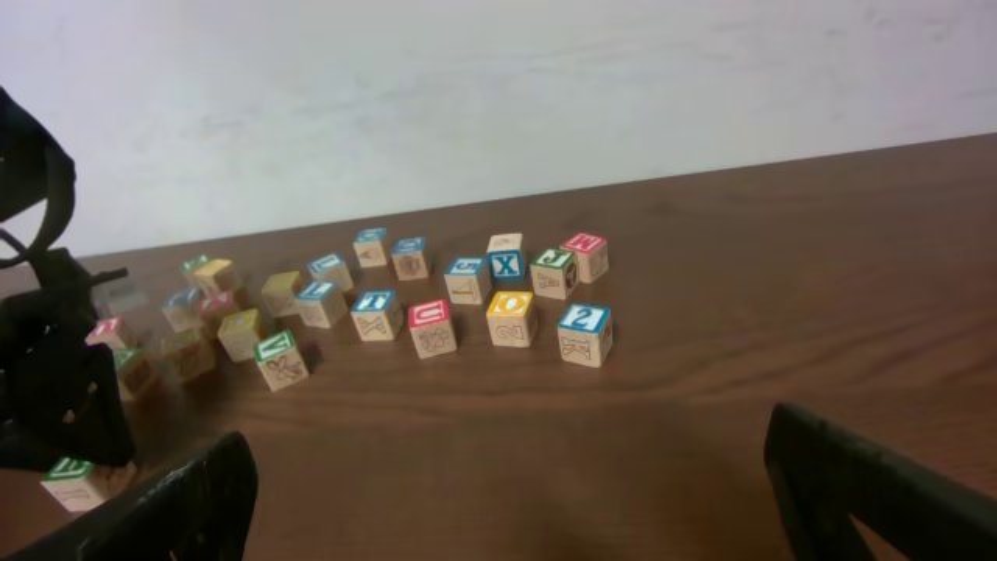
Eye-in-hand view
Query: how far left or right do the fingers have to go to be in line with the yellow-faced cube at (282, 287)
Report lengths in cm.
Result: left: 19.7
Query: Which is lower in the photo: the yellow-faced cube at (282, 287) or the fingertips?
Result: the fingertips
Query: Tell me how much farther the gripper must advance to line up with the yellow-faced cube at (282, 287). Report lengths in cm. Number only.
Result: 34.7
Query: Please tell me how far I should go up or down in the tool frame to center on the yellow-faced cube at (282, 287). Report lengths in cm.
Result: down: 13.0
